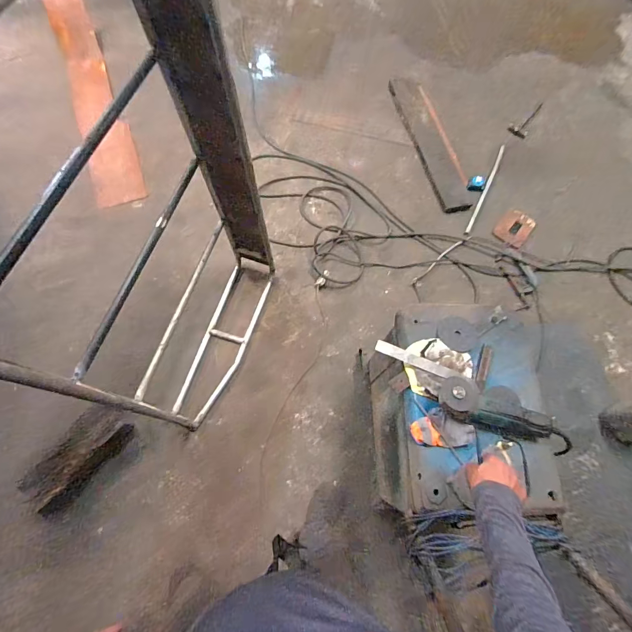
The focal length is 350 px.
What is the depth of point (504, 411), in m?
0.812
